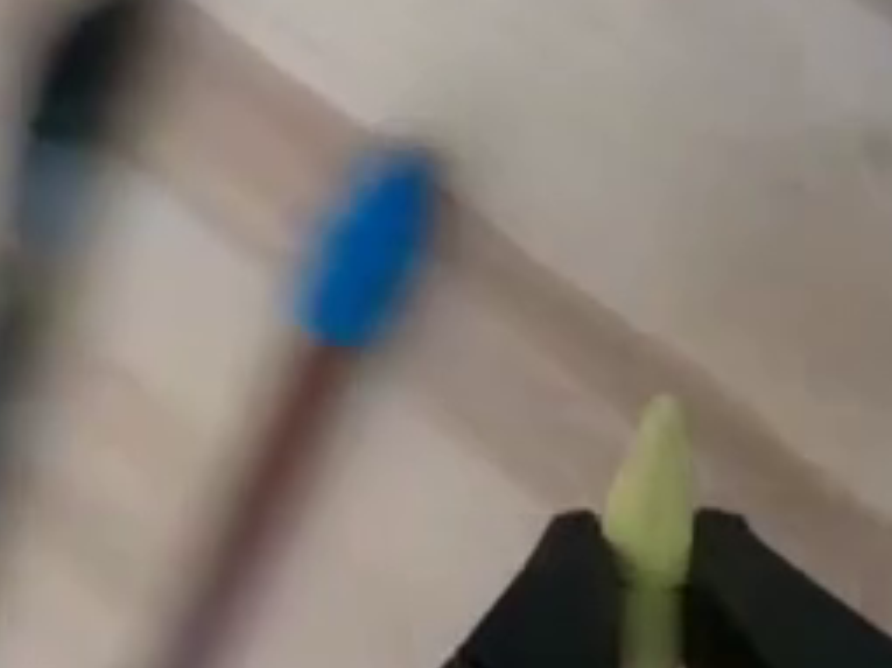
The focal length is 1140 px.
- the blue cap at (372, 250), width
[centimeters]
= 1.2
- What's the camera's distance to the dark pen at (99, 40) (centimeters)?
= 14.1
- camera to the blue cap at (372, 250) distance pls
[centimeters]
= 13.1
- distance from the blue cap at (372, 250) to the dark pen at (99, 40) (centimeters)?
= 4.6
